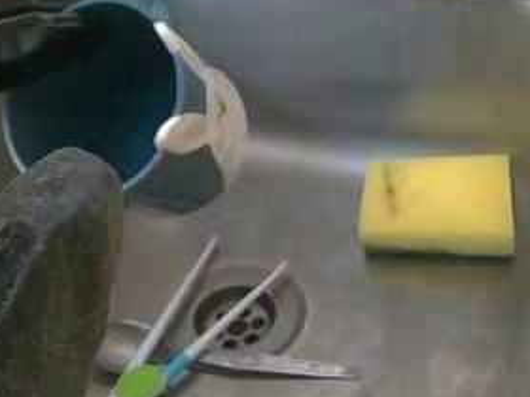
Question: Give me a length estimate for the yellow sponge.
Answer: 9.3 centimeters

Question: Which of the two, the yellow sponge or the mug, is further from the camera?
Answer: the yellow sponge

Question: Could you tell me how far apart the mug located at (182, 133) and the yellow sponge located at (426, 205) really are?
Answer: 24.7 centimeters

